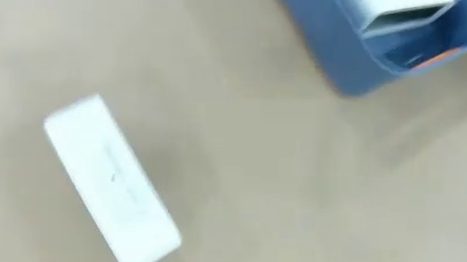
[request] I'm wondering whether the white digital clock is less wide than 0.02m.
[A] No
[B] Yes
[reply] A
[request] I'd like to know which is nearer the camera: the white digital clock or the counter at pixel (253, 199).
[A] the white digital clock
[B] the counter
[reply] A
